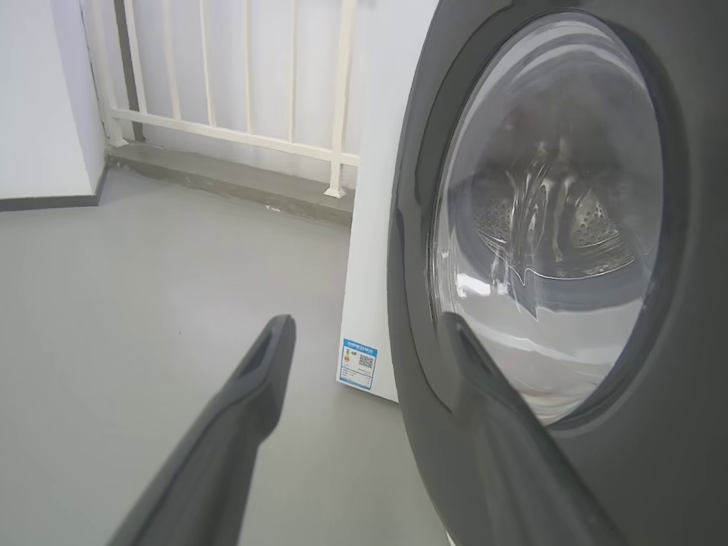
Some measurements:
Q: what depth is the blue label at pixel (358, 365) at
Report lengths in metres. Leave out the unit.
A: 0.71
Q: Which object, pixel (155, 286) or the white railing at pixel (249, 138), has more distance to the camera?
A: white railing at pixel (249, 138)
Q: Is pixel (1, 118) nearer to the point the photo was taken from than pixel (79, 179)? (yes/no)
A: yes
Q: How far away does pixel (324, 167) sit from the point where this was shot in metres? Leave out the unit.
A: 1.48
Q: Estimate the camera's range to pixel (305, 114). Report lengths in metres. Leave out the unit.
A: 1.37
Q: From this vantage point, how far off is pixel (180, 208) in metres? Leave out the unit.
A: 1.29
Q: Please estimate how far pixel (1, 118) lies from the white railing at pixel (249, 138). Report lengths in metres. Leave out the unit.
A: 0.74
